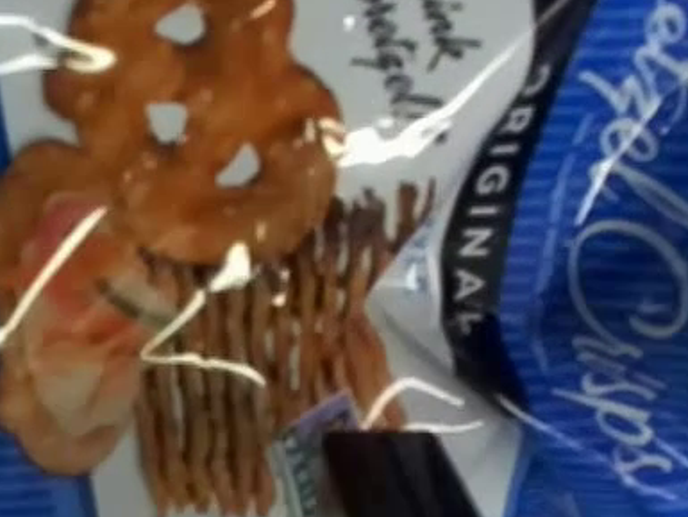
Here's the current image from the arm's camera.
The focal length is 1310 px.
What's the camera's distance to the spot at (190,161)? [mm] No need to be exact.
About 184 millimetres
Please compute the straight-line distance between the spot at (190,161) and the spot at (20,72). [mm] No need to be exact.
About 26 millimetres
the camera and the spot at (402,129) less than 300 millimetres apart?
Yes
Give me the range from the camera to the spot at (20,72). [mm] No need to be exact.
About 177 millimetres
